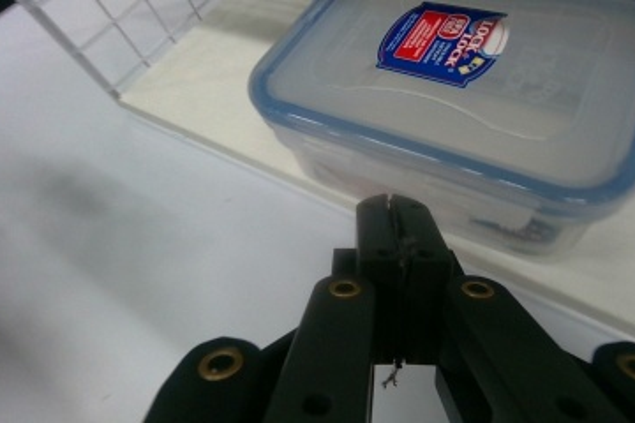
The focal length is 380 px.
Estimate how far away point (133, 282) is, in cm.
17.9
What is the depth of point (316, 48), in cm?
13.9
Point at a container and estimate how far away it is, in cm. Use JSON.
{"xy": [487, 108], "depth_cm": 10.8}
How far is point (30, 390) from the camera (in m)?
0.16
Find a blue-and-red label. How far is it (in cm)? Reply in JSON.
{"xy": [443, 44], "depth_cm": 12.5}
